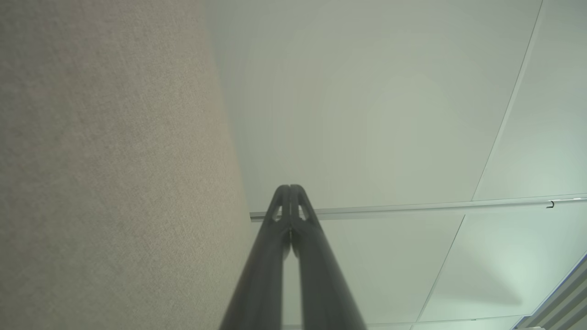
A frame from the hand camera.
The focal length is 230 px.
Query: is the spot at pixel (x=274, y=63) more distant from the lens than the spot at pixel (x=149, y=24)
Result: Yes.
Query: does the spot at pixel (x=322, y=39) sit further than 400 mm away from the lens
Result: Yes.
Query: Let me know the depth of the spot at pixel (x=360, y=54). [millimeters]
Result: 604 mm.
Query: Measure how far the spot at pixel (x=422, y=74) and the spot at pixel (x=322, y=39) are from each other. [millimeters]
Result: 295 mm.
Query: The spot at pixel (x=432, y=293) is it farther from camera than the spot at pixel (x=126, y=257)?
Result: Yes.
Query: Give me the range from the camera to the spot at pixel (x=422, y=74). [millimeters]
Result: 613 mm.
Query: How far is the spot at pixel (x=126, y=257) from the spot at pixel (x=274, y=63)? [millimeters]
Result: 574 mm.
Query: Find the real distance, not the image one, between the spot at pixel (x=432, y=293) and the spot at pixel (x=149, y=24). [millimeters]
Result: 1365 mm.
